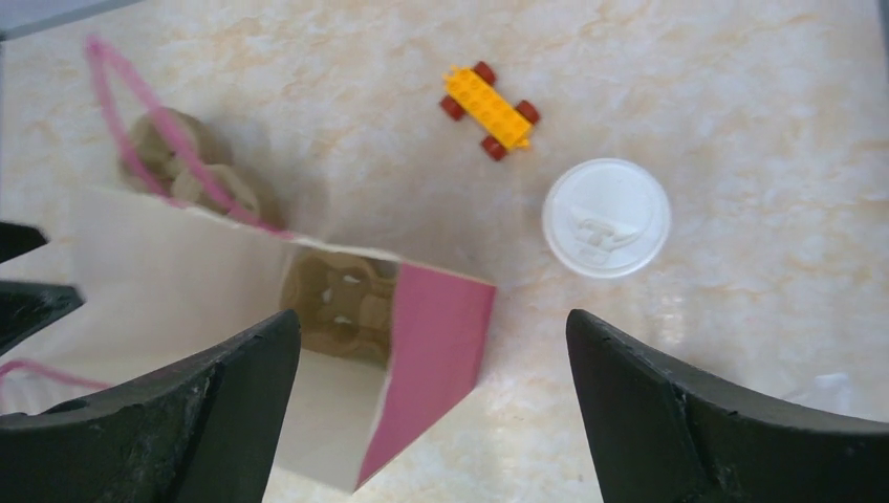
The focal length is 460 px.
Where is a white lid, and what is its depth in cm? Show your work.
Pixel: (606, 206)
Endpoints: (543, 217), (670, 217)
Size in pixels = 670 - 543 = 127 px
Actual size ≈ 8.8 cm
Distance from the camera = focal length × actual size / size in pixels = 460 × 8.8 / 127 = 31.9 cm
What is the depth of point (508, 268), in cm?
46.1
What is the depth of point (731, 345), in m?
0.401
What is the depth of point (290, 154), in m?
0.543
